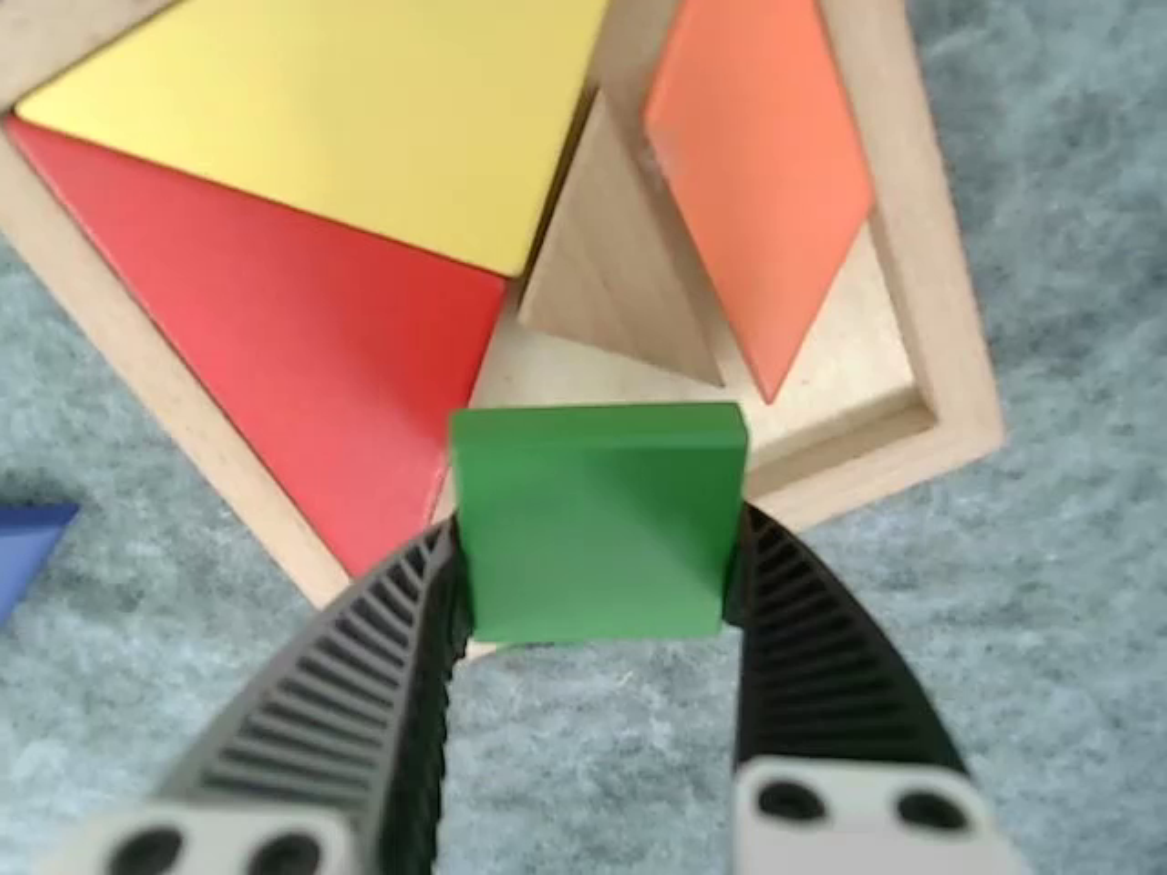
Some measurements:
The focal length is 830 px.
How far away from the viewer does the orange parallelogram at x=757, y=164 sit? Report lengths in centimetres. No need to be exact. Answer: The camera is 11 centimetres from the orange parallelogram at x=757, y=164.
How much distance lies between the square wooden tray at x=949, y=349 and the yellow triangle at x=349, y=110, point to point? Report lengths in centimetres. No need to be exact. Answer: About 9 centimetres.
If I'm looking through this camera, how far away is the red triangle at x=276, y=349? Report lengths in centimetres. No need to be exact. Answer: I'd say 12 centimetres.
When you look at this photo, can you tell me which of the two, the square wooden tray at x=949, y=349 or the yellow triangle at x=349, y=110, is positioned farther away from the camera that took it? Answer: I'd go with the square wooden tray.
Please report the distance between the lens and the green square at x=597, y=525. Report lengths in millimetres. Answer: 111 millimetres or so.
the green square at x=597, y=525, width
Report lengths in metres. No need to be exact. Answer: I'd say 0.04 metres.
